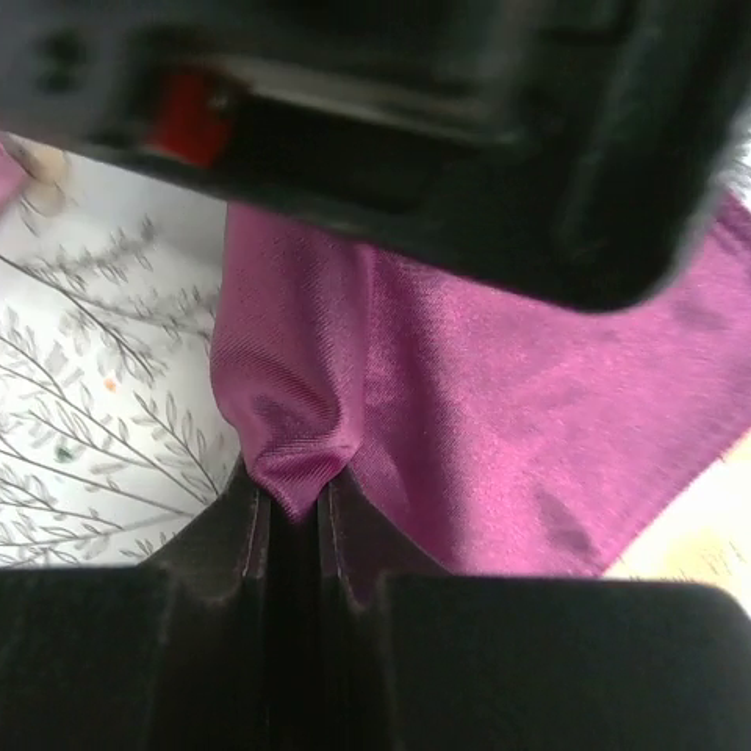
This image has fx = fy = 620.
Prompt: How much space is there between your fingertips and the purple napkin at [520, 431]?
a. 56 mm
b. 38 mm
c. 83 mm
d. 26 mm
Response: a. 56 mm

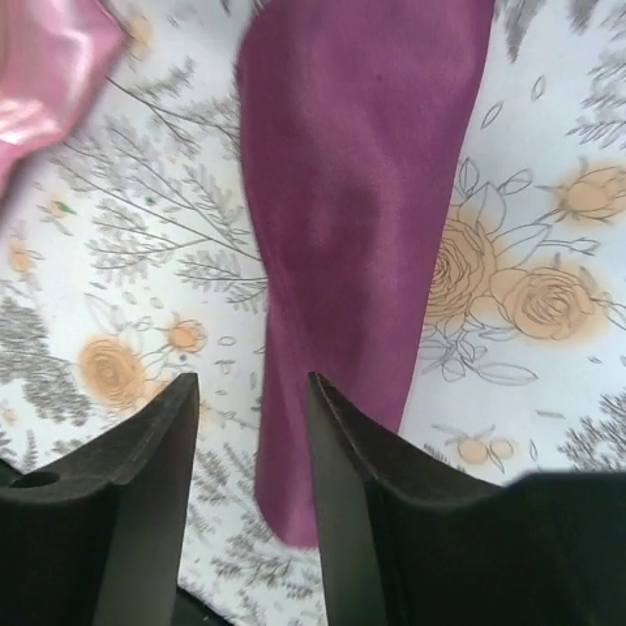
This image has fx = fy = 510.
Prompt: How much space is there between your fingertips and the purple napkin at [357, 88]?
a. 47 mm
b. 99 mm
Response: b. 99 mm

